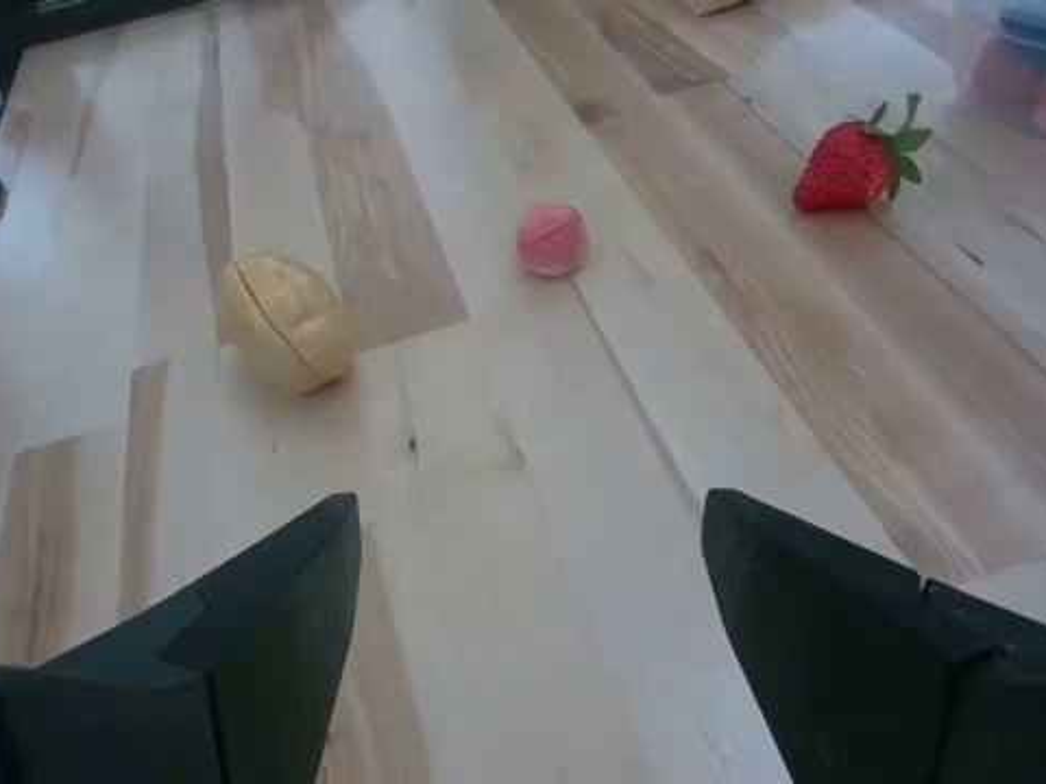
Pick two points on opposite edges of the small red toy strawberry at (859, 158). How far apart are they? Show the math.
Actual size ≈ 3.2 cm
Endpoints: (848, 121), (873, 202)
Size in pixels = √((873 − 848)² + (202 − 121)²) = 85 px
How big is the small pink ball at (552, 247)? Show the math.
Actual size ≈ 2.7 cm
Endpoints: (552, 205), (552, 275)
Size in pixels = 275 − 205 = 70 px
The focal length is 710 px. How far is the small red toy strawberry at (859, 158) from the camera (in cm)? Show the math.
Depth = focal length × actual size / size in pixels = 710 × 3.2 / 85 = 26.7 cm
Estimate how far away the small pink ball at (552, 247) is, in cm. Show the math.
Depth = focal length × actual size / size in pixels = 710 × 2.7 / 70 = 27.4 cm
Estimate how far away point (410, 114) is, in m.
0.378
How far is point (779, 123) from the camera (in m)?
0.327
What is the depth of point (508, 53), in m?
0.407
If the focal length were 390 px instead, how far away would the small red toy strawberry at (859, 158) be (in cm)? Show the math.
Depth = focal length × actual size / size in pixels = 390 × 3.2 / 85 = 14.7 cm
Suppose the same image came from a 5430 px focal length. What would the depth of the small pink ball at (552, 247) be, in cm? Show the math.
Depth = focal length × actual size / size in pixels = 5430 × 2.7 / 70 = 209.4 cm
